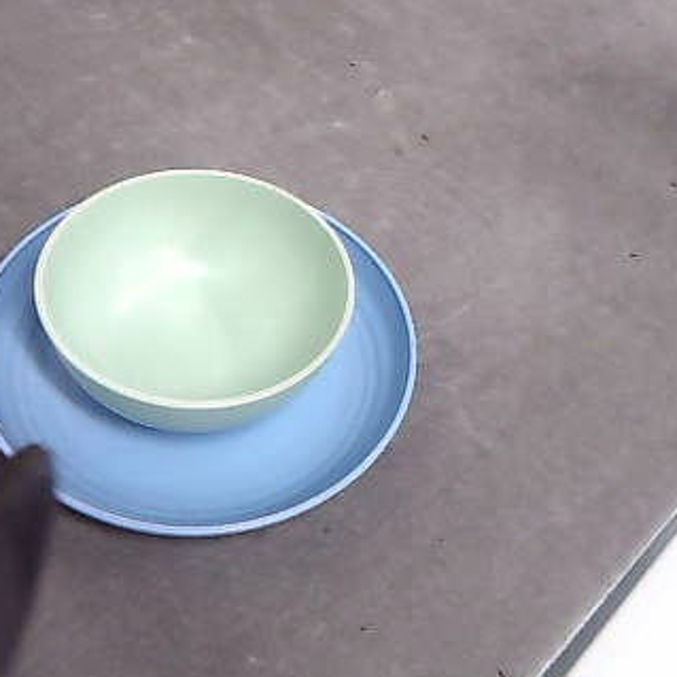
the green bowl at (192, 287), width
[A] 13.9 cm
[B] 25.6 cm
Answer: [A] 13.9 cm
